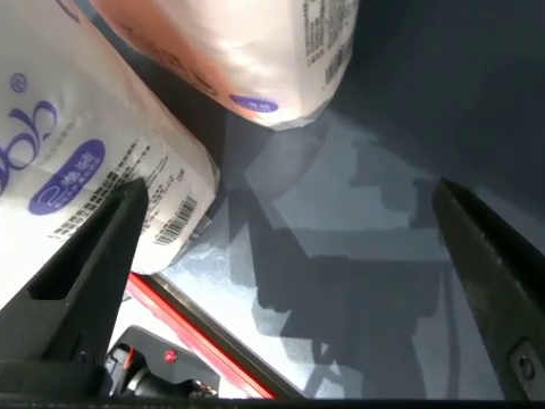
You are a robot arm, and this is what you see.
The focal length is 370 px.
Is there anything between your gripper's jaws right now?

No, your jaws are open and not gripping anything.

camera to the spot at (216,100) longer than camera to the spot at (221,35)? Format: JSON

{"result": true}

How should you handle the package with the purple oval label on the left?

Grip it gently so the wrapper doesn't tear.

How far apart are the spot at (185,41) and the spot at (374,148) in real space, point to point in inches? Format: JSON

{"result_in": 4.5}

From this vantage point, how far off is the spot at (313,222) in inches? Format: JSON

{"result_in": 8.1}

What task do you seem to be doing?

You seem to be getting ready to pick up or arrange packaged goods on a grey surface.

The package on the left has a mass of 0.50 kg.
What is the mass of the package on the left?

The package on the left has a mass of 0.50 kg.

Do you think the spot at (185,41) or the spot at (131,42) is closer to the camera? Format: JSON

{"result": "spot at (185,41)"}

